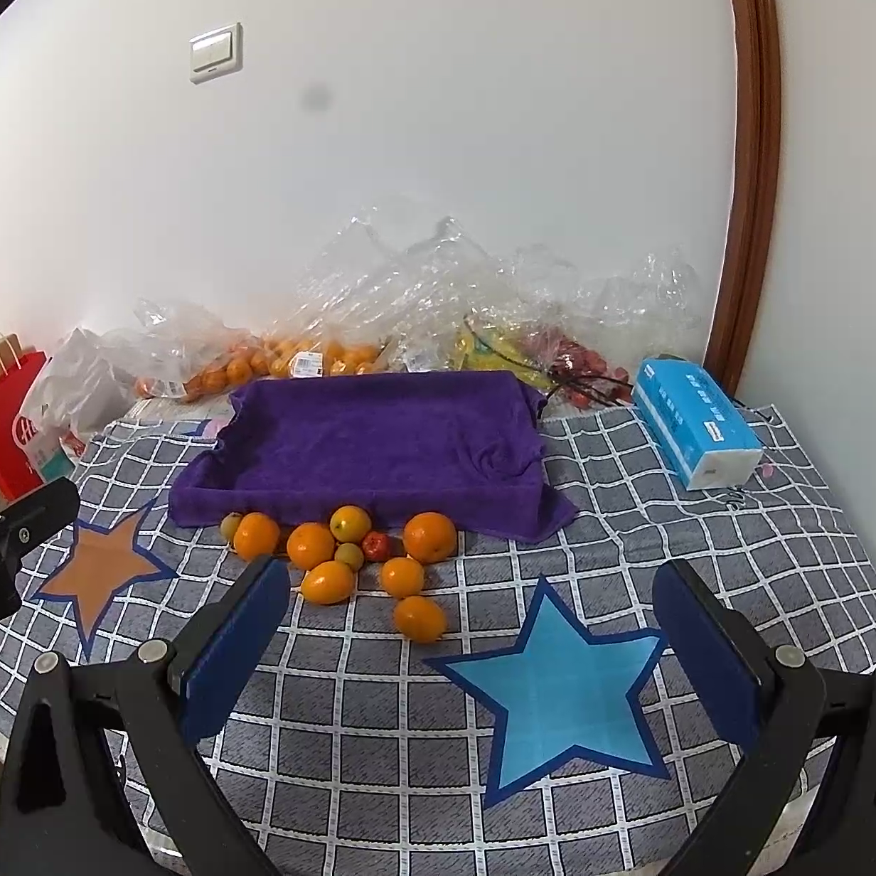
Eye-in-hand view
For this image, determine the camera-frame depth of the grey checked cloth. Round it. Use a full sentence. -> The scene depth at the grey checked cloth is 8 inches.
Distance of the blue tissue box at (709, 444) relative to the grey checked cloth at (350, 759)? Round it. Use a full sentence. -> As the crow flies, the grey checked cloth at (350, 759) to the blue tissue box at (709, 444) is 15 inches.
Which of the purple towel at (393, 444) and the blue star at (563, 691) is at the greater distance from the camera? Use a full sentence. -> Seen from the camera, of the purple towel at (393, 444) and the blue star at (563, 691) the further one is the purple towel.
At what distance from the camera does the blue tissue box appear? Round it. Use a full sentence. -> The scene depth at the blue tissue box is 14 inches.
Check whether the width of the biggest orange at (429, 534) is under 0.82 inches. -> No.
